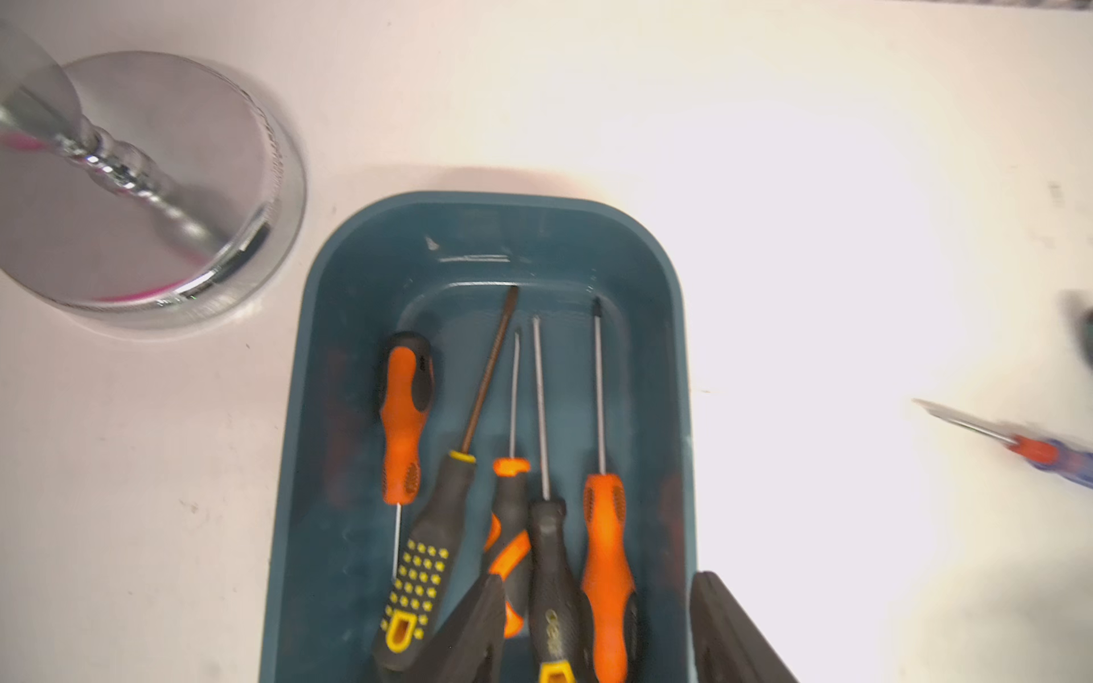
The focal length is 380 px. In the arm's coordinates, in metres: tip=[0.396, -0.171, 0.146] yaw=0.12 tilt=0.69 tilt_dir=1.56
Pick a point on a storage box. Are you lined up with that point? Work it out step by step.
Storage box: at (331, 365)
Where the gripper would land if lowered vertically: (552, 513)
Gap right in the image: about -0.103 m
Gap up in the image: about 0.065 m
Image right, in the arm's axes = (cos(yaw), sin(yaw)) = (cos(0.12), sin(0.12)) = (0.993, 0.120)
Image up, in the arm's axes = (-sin(yaw), cos(yaw)) = (-0.120, 0.993)
Move = gap right * image right + gap up * image up = -0.103 * (0.993, 0.120) + 0.065 * (-0.120, 0.993) = (-0.110, 0.052) m
Goal = tip + move = (0.396, -0.171) + (-0.110, 0.052) = (0.286, -0.119) m
Distance to move = sqrt((-0.110)^2 + 0.052^2) = 0.122 m
Lined up (within 0.02 m)? 0.122 >= 0.02, so no
